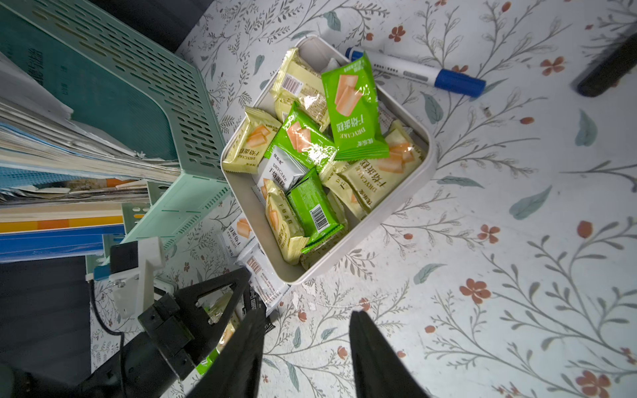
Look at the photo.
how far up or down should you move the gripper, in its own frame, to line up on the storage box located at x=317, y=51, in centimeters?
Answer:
The up/down move of the end effector in its own frame that lines it up with the storage box located at x=317, y=51 is 11.0 centimeters up.
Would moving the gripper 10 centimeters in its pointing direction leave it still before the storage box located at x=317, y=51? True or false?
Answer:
true
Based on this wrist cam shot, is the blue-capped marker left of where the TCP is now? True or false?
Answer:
false
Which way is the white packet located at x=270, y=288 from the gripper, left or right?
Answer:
left
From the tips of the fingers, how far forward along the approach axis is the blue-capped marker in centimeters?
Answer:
The blue-capped marker: 16.1 centimeters.
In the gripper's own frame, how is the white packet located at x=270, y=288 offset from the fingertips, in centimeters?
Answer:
You'd move 5.0 centimeters left, 13.5 centimeters down and 13.9 centimeters forward.
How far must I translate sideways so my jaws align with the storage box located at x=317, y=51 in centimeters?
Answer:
0.7 centimeters right, approximately.
